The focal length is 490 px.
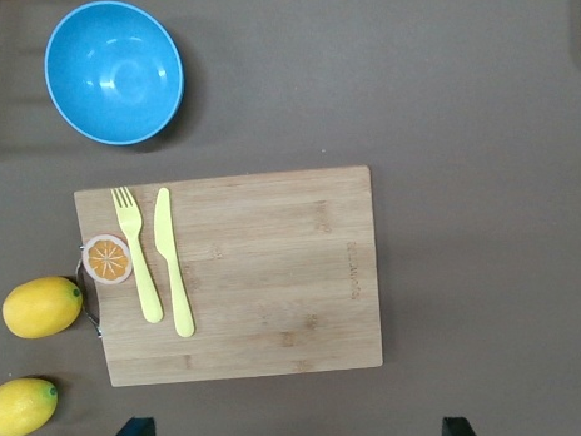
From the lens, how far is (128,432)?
5.43 inches

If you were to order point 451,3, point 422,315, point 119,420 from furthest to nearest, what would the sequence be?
point 119,420, point 422,315, point 451,3

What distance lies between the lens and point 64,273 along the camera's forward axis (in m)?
0.592

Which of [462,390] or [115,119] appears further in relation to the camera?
[462,390]

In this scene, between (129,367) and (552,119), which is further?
(129,367)

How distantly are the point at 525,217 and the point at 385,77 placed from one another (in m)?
0.226

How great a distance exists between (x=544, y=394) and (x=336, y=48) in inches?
19.07

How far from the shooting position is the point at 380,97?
533mm

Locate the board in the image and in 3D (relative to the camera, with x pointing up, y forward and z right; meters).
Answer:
[263,271], at (-0.061, 0.559, -0.030)

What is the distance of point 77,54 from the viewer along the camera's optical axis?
0.520m

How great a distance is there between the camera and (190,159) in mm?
560

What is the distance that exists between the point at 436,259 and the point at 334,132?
188mm

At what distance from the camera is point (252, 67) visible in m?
0.540

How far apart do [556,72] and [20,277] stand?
65.7 centimetres

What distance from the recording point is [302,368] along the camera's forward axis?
57.6cm

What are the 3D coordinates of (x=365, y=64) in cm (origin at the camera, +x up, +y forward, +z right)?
(16.6, 53.0, 8.2)

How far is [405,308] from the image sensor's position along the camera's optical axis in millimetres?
566

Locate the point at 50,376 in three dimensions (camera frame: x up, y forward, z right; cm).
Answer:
(-19.8, 61.5, -29.7)
